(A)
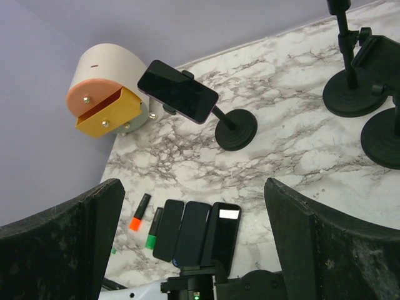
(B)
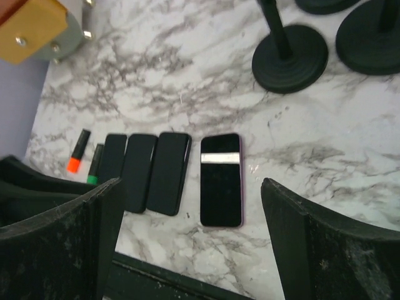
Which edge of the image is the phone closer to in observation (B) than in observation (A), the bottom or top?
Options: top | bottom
bottom
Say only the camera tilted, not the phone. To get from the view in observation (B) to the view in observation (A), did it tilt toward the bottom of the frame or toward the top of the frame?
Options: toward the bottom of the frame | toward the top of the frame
toward the bottom of the frame
